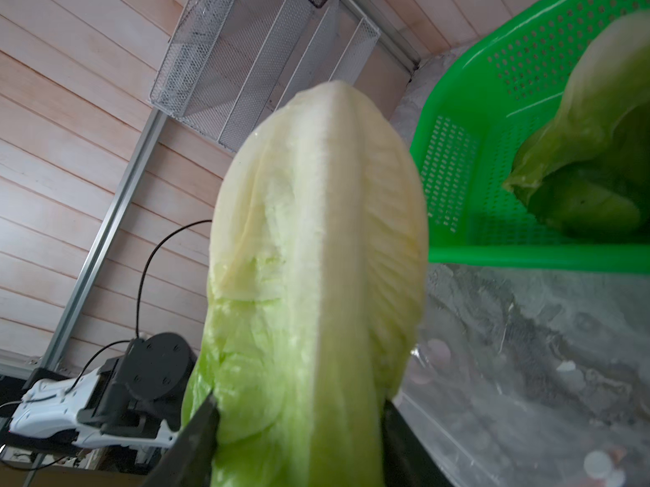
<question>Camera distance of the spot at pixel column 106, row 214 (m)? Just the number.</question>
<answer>0.543</answer>
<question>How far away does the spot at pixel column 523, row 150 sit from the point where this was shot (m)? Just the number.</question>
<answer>0.284</answer>
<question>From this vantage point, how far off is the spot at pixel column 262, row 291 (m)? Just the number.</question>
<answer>0.075</answer>
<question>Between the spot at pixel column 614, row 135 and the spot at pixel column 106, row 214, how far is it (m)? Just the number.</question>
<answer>0.736</answer>
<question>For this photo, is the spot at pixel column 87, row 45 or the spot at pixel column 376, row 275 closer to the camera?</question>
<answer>spot at pixel column 376, row 275</answer>
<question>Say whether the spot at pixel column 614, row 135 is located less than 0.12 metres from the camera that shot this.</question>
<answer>no</answer>
